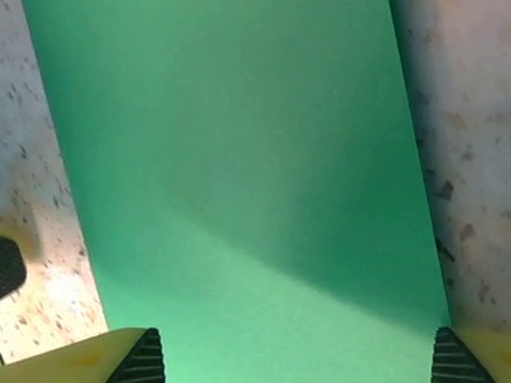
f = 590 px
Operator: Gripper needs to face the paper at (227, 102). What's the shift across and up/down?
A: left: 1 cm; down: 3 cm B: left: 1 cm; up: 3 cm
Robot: B
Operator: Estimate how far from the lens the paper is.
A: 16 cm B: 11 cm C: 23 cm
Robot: B
